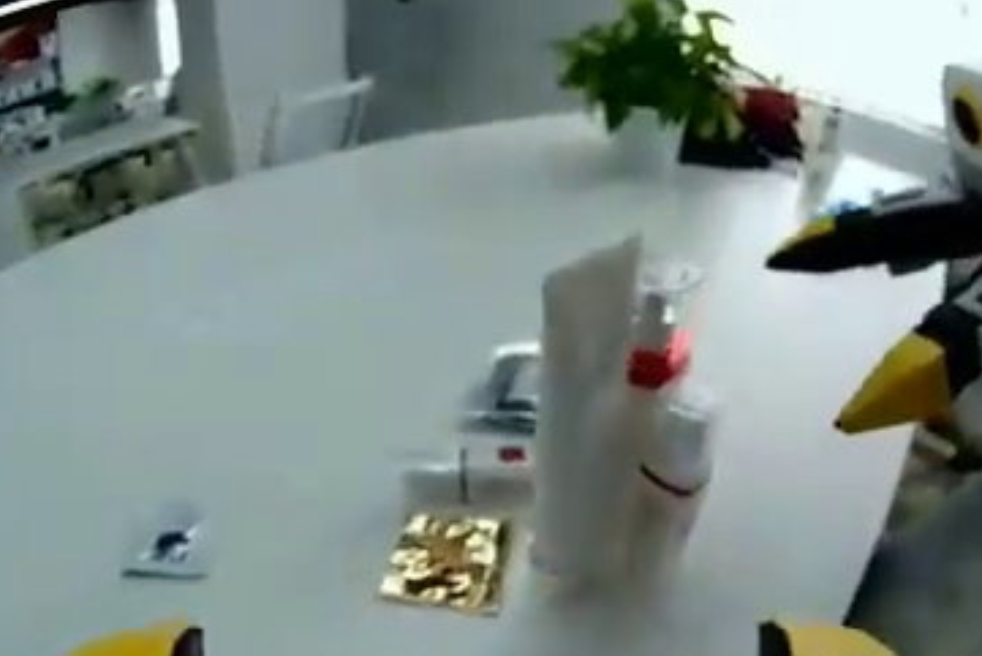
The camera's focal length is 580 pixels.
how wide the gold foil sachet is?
Around 6.4 cm.
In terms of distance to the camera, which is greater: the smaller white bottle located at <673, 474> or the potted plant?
The potted plant.
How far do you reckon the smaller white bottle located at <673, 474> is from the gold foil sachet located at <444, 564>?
Around 13.7 cm.
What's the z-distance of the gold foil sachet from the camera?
Around 30.7 cm.
